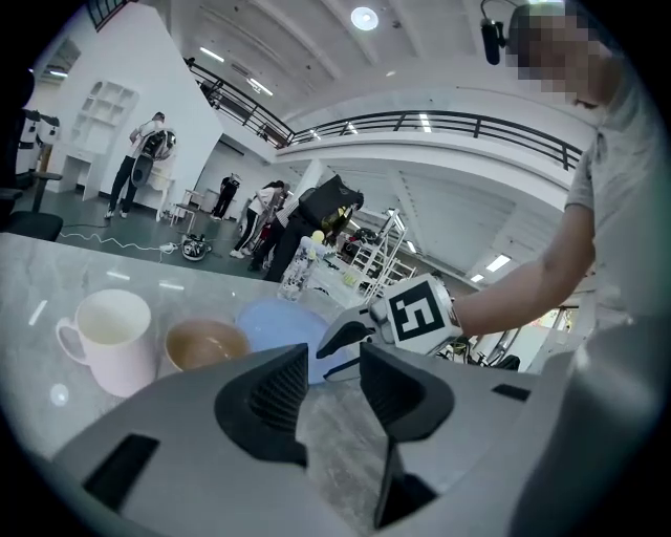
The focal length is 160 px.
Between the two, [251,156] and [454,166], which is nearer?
[454,166]

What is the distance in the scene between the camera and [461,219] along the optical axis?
2.614 meters

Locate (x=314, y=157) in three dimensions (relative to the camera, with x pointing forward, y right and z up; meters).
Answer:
(2.964, -0.464, 2.336)

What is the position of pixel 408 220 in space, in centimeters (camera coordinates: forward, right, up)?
(379.7, 187.8, 120.5)

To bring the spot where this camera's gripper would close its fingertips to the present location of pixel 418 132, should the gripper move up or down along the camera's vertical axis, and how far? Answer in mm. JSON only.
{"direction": "up", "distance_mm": 1832}

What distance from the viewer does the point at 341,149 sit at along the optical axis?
98.61 inches

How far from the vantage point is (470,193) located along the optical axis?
72.15 inches

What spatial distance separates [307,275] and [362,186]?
4.053 metres

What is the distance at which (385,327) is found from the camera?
0.613 feet

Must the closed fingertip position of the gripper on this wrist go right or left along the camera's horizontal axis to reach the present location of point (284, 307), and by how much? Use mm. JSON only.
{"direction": "left", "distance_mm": 145}

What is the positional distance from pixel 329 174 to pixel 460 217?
3.257 m

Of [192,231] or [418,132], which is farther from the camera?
[192,231]

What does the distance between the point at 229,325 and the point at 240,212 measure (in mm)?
5684

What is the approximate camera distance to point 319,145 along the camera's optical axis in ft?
9.250

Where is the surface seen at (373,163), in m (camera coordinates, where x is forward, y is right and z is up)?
(2.173, 0.592, 1.628)

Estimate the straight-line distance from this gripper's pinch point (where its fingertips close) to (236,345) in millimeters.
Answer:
204

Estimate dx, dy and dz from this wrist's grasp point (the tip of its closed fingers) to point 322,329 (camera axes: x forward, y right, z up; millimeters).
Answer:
(302, -44, -117)

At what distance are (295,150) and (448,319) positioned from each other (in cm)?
464.0

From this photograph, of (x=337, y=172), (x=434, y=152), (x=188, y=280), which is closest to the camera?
(x=188, y=280)

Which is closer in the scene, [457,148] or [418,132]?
[457,148]

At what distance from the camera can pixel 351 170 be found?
10.763 ft

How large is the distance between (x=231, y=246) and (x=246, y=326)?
3133 mm

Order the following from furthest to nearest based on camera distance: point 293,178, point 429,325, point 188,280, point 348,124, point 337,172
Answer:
point 293,178 > point 337,172 > point 348,124 > point 188,280 > point 429,325

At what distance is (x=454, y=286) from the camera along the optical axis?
4.237 m

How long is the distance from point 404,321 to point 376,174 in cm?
352.3

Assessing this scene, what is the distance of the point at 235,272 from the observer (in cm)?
205.8

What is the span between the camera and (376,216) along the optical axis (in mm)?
2051
